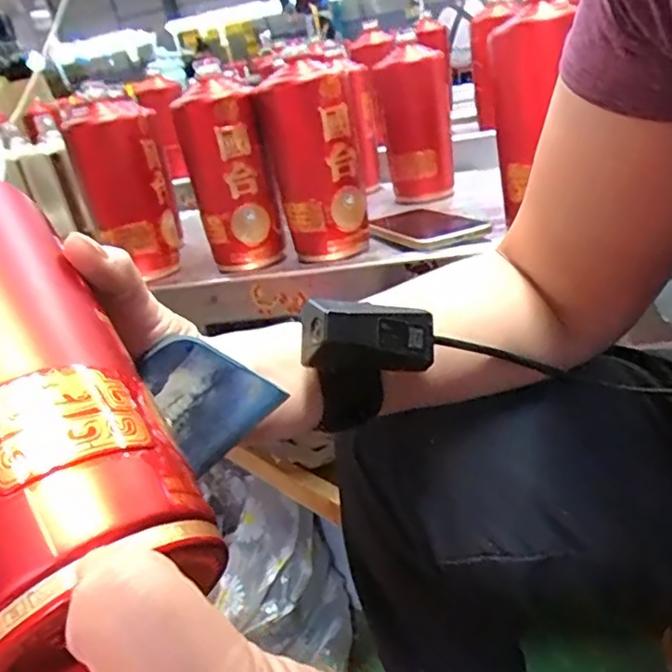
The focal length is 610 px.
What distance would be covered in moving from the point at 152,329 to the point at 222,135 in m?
0.337

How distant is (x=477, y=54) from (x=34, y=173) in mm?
698

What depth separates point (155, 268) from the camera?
64.3 centimetres

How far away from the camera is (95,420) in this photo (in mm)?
169

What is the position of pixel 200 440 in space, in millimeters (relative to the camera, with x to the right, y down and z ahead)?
(-62, 48, 280)

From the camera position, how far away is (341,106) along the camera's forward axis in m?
0.540

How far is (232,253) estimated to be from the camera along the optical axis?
1.993ft

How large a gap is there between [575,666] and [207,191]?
2.493 ft

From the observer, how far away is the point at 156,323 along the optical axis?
0.271 meters

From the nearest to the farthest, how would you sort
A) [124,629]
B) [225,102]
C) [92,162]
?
[124,629] → [225,102] → [92,162]

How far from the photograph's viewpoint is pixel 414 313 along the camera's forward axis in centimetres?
31.4

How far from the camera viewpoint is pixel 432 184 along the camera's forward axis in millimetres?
755

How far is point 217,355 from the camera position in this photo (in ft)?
0.910

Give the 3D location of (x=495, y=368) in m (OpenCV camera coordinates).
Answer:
(0.093, 0.019, 0.358)

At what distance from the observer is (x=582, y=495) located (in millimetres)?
367

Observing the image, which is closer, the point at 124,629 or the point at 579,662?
the point at 124,629

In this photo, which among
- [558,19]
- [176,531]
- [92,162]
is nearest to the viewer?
[176,531]

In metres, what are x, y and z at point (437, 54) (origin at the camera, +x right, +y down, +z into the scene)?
(0.122, -0.338, 0.735)

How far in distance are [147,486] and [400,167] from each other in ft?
2.164

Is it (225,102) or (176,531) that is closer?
(176,531)

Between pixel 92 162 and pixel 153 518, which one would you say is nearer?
pixel 153 518

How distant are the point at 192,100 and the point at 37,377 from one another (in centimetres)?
49.2
